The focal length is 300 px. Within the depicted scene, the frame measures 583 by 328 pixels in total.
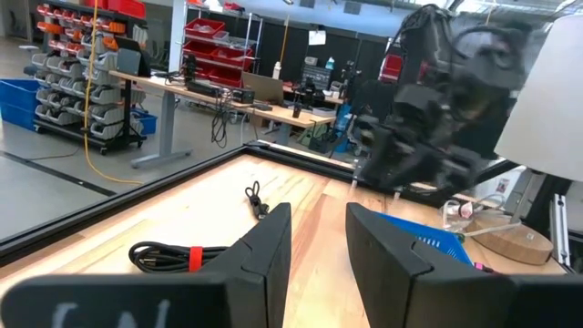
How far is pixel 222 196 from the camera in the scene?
0.555m

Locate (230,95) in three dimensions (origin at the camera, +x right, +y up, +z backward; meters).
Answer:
(-0.458, 0.521, -2.145)

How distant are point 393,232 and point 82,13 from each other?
3.300 metres

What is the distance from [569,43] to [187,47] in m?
5.261

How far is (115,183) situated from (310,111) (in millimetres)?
1618

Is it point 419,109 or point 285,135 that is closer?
point 419,109

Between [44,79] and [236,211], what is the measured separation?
322.2cm

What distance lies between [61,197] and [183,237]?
2032mm

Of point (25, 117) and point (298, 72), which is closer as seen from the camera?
point (25, 117)

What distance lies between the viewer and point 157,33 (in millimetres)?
4811

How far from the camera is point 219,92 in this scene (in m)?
2.131

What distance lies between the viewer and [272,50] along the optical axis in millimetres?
4893

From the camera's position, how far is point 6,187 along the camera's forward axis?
1902 mm

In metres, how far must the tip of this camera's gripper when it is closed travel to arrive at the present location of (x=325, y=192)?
0.564

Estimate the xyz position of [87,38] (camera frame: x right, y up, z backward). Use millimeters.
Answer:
(-1760, 1095, -2490)

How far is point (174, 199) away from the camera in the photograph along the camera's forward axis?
50.6 centimetres

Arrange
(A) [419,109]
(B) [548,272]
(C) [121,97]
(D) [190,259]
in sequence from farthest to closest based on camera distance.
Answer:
(C) [121,97] → (B) [548,272] → (A) [419,109] → (D) [190,259]

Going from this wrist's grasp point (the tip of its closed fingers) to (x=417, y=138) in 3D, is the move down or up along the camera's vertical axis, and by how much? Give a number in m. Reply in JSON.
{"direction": "up", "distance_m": 0.058}

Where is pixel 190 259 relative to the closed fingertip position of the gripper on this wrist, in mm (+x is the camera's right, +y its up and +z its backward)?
(-131, -89, -235)

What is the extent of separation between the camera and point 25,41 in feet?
14.353

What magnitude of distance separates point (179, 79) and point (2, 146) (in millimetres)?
1571

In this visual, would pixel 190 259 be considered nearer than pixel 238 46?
Yes

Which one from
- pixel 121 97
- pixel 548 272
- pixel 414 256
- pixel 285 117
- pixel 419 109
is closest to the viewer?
pixel 414 256

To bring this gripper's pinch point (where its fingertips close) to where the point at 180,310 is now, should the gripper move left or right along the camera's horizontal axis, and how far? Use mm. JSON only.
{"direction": "left", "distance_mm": 24}

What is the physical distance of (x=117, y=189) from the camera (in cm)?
217.3

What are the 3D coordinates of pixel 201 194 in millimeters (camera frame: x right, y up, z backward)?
(-170, -51, -543)

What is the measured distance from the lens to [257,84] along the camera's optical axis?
236.4cm
